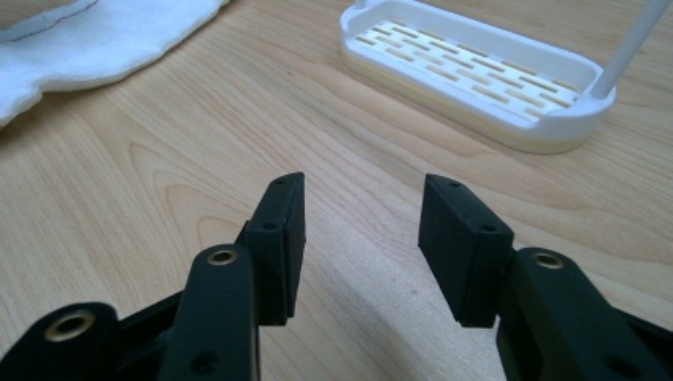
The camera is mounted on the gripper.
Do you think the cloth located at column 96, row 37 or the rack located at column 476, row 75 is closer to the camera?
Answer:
the rack
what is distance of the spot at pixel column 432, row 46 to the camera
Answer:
22.7cm
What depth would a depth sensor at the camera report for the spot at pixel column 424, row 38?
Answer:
23.3cm
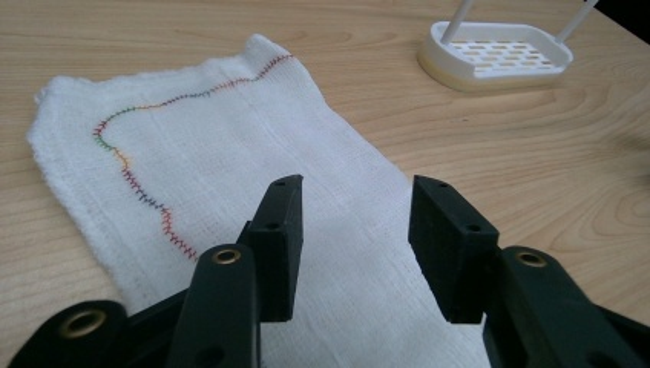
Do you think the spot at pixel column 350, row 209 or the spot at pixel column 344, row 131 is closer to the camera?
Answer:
the spot at pixel column 350, row 209
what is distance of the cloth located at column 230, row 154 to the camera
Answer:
17.5cm
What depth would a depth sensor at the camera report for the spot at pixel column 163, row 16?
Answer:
24.0cm
